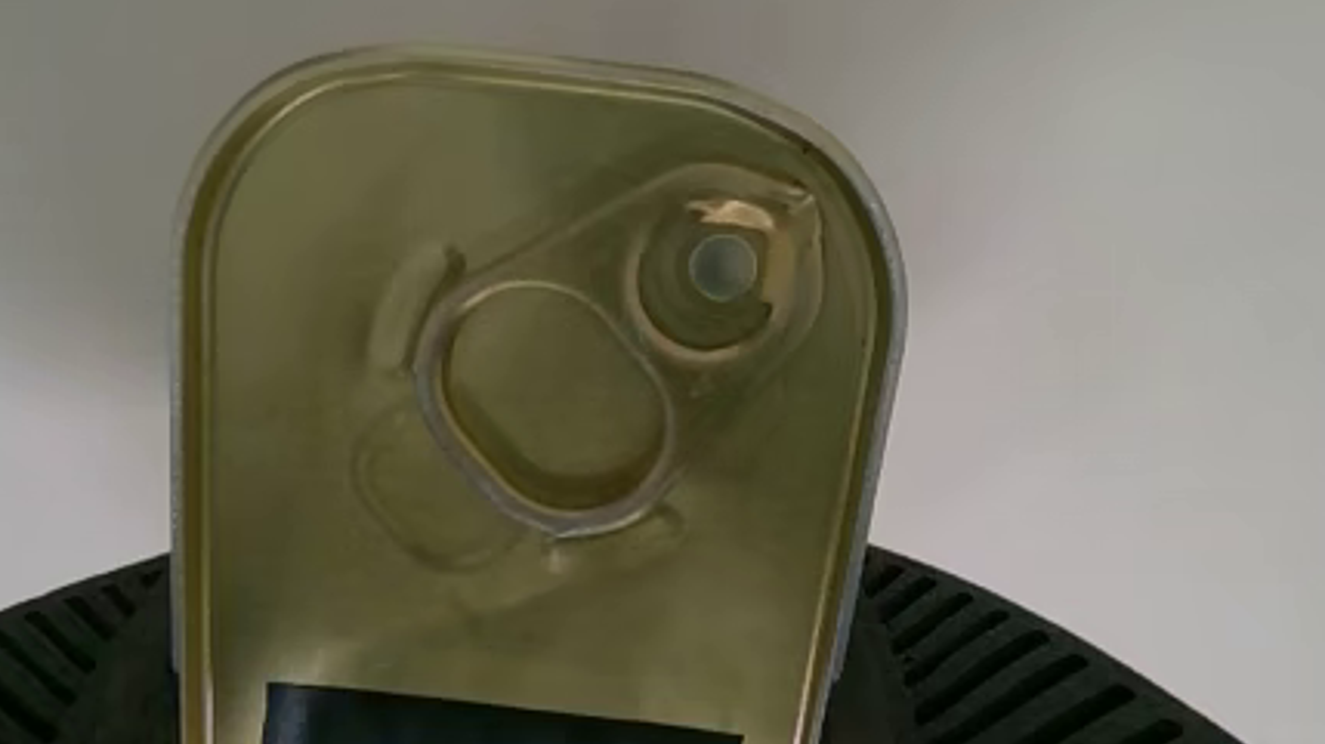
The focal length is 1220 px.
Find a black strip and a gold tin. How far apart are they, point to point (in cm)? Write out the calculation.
Black strip: pixel (347, 739), depth ≈ 9.6 cm
Gold tin: pixel (538, 331), depth ≈ 9.0 cm
Difference across the image ≈ 3.5 cm
Depth difference = 9.6 − 9.0 = 0.6 cm
Straight-line distance = √(difference across the image² + depth difference²) = √(3.5² + 0.6²) = 3.6 cm
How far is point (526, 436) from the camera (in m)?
0.091
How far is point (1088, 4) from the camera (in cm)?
16.2
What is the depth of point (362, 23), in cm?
15.9
